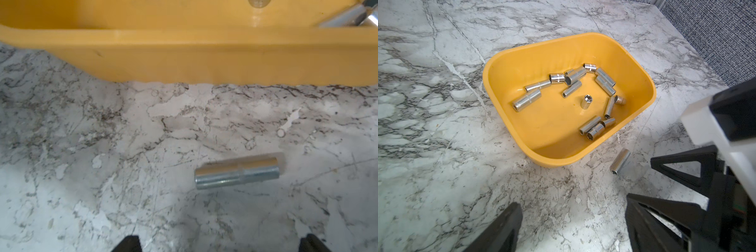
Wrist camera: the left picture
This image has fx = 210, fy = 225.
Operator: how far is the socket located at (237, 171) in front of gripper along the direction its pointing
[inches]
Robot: 1.4in.
